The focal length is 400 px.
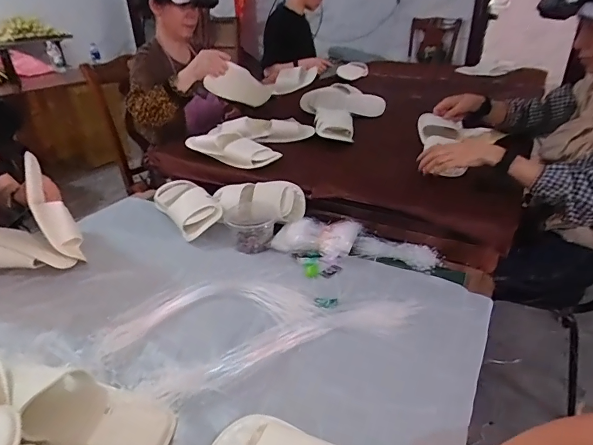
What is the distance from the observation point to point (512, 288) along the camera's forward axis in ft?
3.571

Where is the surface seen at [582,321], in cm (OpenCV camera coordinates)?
(112.4, 38.9, 158.3)

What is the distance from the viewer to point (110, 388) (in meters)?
0.570

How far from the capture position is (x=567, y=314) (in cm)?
110.7

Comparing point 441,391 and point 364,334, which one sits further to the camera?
point 364,334

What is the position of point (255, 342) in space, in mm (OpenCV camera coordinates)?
(-66, 192, 646)

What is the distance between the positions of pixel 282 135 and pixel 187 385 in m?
0.854

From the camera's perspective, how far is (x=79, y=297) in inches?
30.93

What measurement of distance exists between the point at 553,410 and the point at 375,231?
0.952 m

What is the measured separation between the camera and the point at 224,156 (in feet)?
3.546

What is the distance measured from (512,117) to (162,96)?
1066mm

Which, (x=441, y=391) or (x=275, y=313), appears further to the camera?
(x=275, y=313)

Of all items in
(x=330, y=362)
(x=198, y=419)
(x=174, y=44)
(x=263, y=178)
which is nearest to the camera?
(x=198, y=419)

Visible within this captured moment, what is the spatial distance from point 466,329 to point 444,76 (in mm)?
1716

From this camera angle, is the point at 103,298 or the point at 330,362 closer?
the point at 330,362

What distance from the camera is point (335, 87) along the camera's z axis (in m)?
1.517

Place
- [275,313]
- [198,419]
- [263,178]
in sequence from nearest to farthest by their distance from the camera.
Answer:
[198,419]
[275,313]
[263,178]

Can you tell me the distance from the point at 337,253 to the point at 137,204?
1.847ft

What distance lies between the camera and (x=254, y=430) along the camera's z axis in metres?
0.516

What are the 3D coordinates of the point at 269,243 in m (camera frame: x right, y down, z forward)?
(-0.059, 0.047, 0.887)

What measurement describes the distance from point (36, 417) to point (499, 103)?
4.301ft

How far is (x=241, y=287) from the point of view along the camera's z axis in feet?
2.554

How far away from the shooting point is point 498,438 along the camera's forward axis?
48.48 inches
